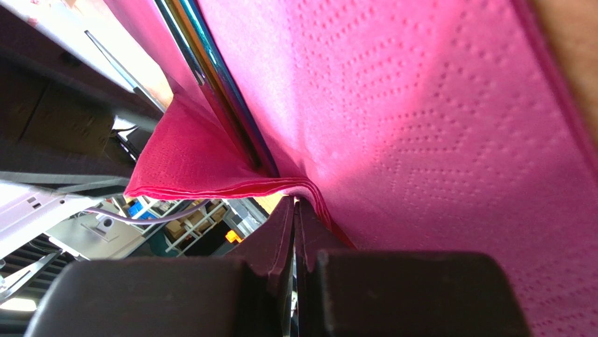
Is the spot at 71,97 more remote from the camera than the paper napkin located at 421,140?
Yes
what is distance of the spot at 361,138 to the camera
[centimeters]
6.5 centimeters
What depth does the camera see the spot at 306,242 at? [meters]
0.088 meters
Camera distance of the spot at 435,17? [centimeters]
3.4 centimeters
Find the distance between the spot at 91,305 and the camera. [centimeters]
3.1 centimeters
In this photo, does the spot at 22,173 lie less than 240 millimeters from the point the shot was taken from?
Yes
